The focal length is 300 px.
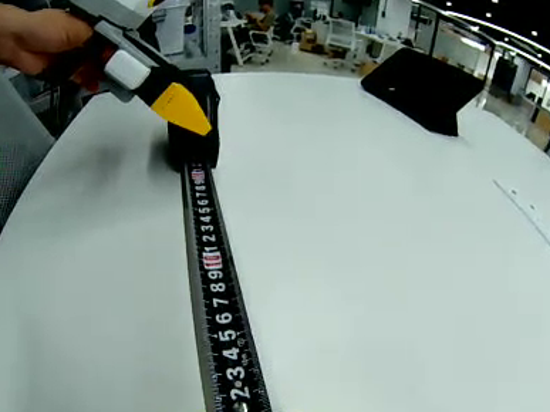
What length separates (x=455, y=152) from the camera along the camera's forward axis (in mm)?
391

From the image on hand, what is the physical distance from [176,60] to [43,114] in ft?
1.889

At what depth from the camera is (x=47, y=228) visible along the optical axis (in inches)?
7.65

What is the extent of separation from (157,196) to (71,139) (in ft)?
0.714

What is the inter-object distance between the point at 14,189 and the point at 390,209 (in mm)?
396

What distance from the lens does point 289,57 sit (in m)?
3.812

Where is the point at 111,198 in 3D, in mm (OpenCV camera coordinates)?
(-135, -12, 226)

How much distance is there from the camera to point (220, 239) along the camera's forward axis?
181 mm

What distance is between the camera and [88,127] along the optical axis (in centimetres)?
36.1

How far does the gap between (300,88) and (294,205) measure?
35.2cm

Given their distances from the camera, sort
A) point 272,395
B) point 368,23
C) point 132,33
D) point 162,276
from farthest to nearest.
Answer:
point 368,23 > point 132,33 > point 162,276 > point 272,395

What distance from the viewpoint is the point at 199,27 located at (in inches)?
50.09

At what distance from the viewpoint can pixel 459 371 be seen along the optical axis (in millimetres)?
132

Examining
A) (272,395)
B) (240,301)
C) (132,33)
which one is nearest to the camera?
(272,395)

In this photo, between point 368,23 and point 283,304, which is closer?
point 283,304

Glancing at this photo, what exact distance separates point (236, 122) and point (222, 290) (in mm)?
255

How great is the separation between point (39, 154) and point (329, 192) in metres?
0.366

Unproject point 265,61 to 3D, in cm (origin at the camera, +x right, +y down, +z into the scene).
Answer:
(-9.3, -188.1, 357.7)

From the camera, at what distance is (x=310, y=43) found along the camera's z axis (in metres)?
4.103

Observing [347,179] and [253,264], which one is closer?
[253,264]

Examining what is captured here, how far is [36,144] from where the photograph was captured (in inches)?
12.10

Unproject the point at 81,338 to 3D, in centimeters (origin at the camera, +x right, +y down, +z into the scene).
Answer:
(-10.5, 6.8, 12.7)
